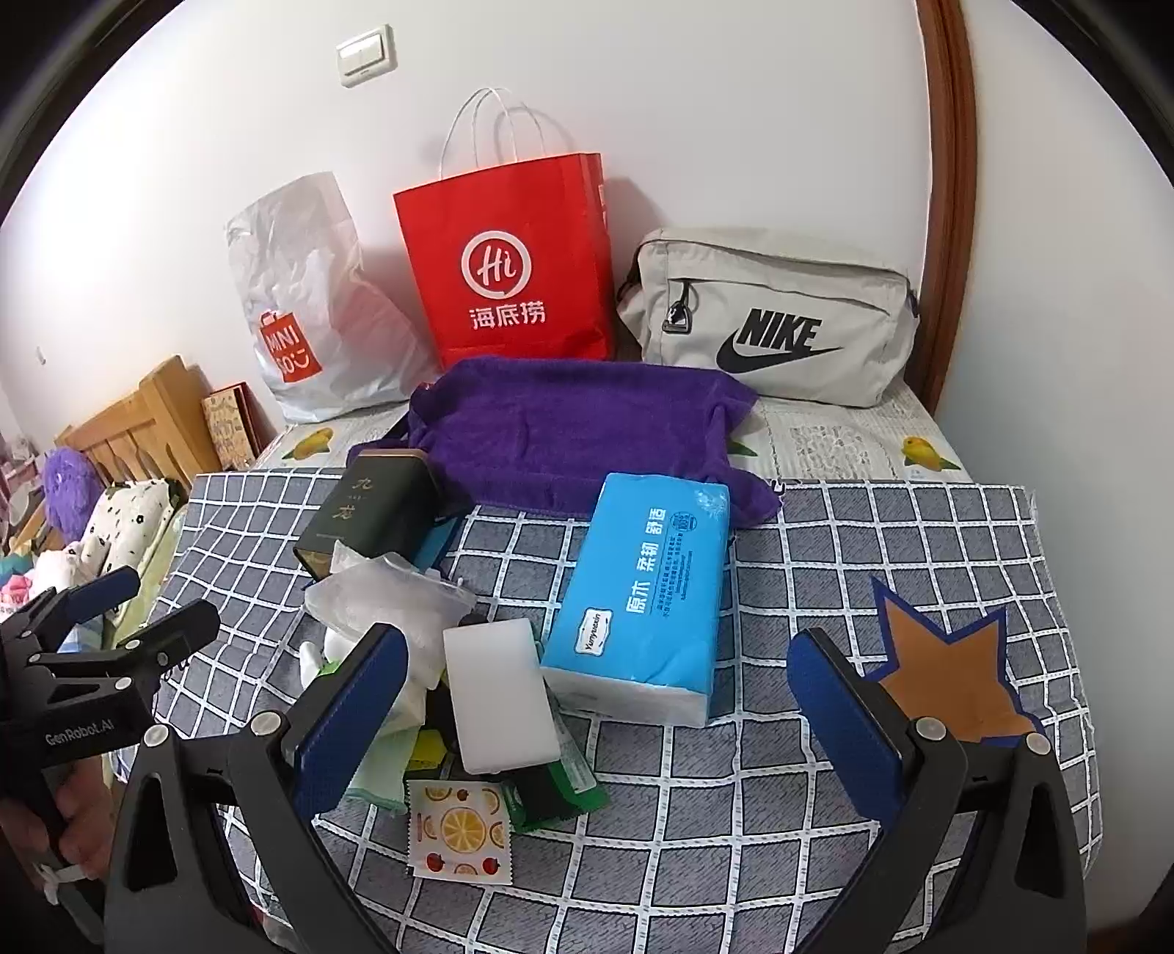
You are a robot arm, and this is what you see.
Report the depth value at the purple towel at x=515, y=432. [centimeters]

46.3 centimeters

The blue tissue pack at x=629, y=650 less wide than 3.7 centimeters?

Nope

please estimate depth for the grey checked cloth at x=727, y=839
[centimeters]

17.7 centimeters

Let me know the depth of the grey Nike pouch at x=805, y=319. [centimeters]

42.3 centimeters

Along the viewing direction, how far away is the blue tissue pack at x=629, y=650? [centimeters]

21.8 centimeters

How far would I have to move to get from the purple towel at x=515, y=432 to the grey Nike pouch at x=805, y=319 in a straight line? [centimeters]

33.6 centimeters

